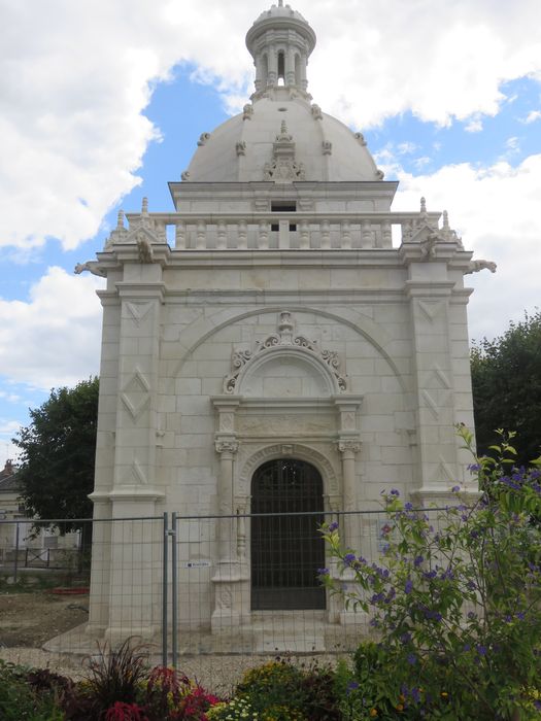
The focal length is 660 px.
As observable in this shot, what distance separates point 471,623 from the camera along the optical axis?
194 inches

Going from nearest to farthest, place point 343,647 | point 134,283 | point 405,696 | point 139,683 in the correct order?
point 405,696, point 139,683, point 343,647, point 134,283

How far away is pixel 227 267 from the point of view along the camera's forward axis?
12984 millimetres

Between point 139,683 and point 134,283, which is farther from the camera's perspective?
point 134,283

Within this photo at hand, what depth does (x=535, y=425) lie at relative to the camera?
2019cm

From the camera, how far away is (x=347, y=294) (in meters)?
12.9

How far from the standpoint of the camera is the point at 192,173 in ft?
62.2

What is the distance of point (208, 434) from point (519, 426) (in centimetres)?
1247

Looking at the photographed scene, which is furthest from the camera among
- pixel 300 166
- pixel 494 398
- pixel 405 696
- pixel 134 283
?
pixel 494 398

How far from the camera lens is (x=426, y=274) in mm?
12742

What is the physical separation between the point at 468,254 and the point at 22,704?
10.9 metres

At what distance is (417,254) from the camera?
12672mm

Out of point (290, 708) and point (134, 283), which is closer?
point (290, 708)

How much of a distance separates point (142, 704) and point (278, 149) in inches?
577

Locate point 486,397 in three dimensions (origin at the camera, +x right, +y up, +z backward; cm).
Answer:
(724, -122, -2197)

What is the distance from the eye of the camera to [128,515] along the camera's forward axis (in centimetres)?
1138

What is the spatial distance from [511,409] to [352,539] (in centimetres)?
1121

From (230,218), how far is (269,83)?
35.9ft

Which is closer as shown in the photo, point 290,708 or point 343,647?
point 290,708

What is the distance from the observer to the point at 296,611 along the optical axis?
38.4 ft

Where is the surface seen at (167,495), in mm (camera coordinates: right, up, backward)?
(-1876, -2466, -11945)

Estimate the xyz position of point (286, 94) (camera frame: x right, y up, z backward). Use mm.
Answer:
(534, 8632, -21266)

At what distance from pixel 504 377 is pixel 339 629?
12765 mm
